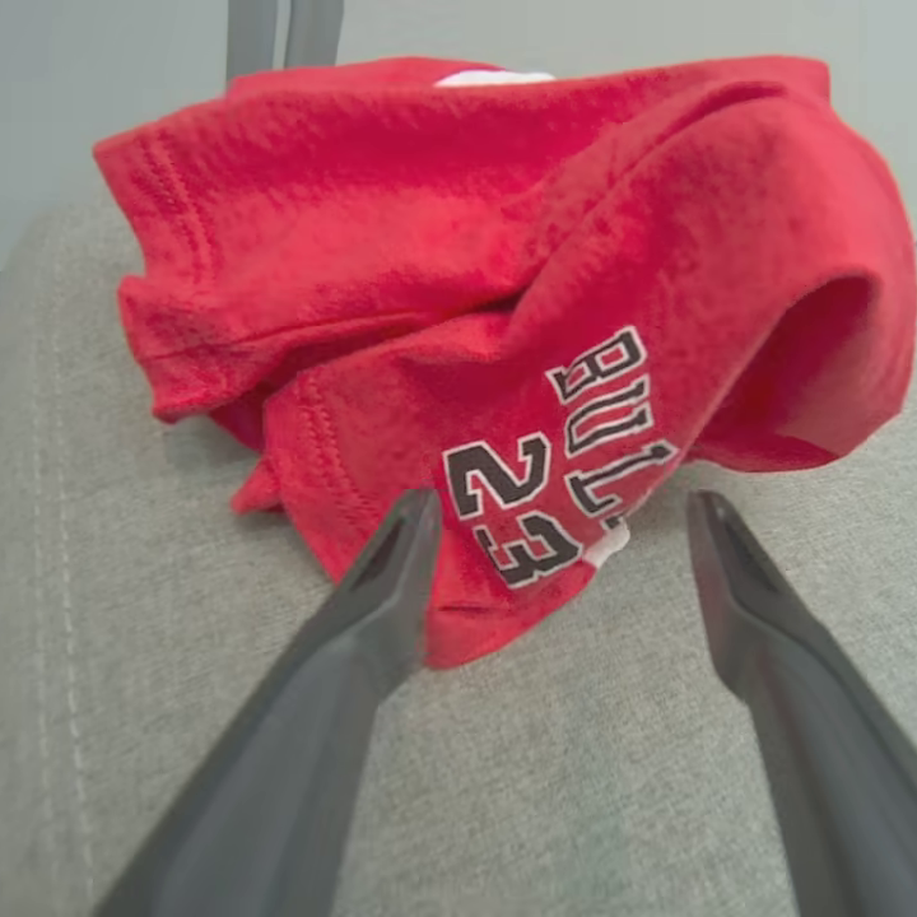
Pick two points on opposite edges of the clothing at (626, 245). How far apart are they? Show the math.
True size ≈ 15.9 cm
Endpoints: (226, 428), (860, 139)
Size in pixels = √((860 - 226)² + (428 - 139)²) = 697 px
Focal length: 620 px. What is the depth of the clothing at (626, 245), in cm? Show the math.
Distance = focal length · true size / size in pixels = 620 · 15.9 / 697 = 14.1 cm
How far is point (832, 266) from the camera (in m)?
0.090
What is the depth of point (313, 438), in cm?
14.2
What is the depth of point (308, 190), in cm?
15.7
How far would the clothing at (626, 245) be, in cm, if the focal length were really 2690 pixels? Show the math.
Distance = focal length · true size / size in pixels = 2690 · 15.9 / 697 = 61.4 cm
